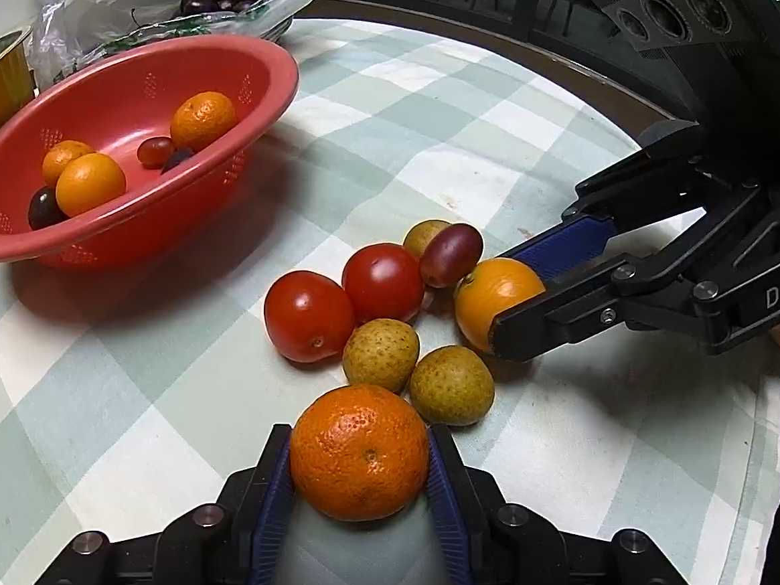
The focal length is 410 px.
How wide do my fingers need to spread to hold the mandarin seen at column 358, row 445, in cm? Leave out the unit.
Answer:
3.6
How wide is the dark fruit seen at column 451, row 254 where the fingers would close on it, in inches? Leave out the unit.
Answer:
0.7
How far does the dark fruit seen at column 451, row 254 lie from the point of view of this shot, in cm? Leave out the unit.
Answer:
13.5
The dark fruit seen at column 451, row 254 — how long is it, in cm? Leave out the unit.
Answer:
2.7
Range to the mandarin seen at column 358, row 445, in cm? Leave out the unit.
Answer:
9.9
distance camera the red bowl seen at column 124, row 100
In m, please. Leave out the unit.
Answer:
0.211
